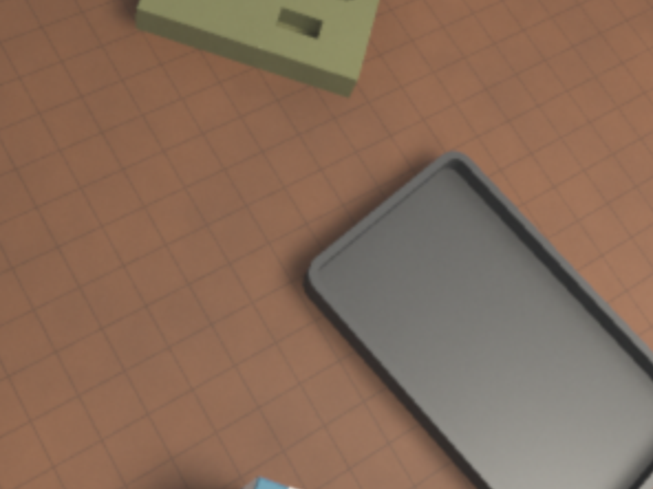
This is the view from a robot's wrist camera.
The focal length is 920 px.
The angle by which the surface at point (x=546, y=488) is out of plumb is 90 deg.
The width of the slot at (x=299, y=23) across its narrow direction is 1 centimeter.
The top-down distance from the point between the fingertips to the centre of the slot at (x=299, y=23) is 23 centimeters.
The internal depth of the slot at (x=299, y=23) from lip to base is 1 centimeter.
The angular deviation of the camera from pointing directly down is 23 deg.
